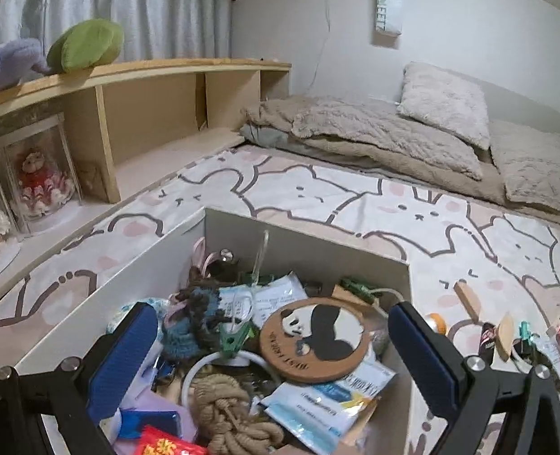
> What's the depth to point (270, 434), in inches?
The camera is 6 inches from point (270, 434).
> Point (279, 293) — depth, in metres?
Roughly 0.30 metres from the viewpoint.
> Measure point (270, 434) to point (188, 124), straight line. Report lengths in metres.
They're about 1.09 metres apart.
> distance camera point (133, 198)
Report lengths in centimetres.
Point (133, 198) sits about 53 centimetres away.
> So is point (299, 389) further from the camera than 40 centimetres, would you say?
nope
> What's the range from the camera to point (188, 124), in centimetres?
It's roughly 101 centimetres from the lens.
